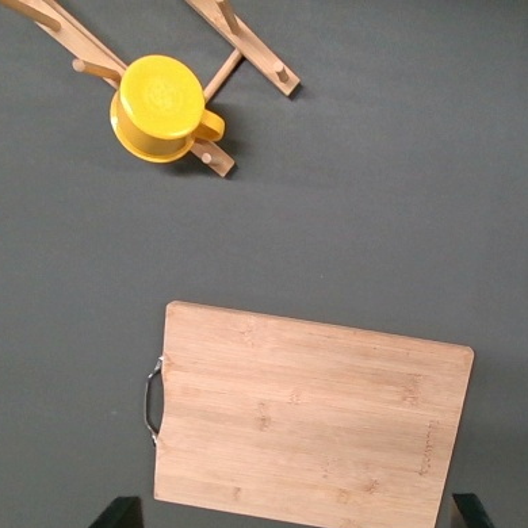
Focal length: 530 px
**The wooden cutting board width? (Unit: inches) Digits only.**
12.7

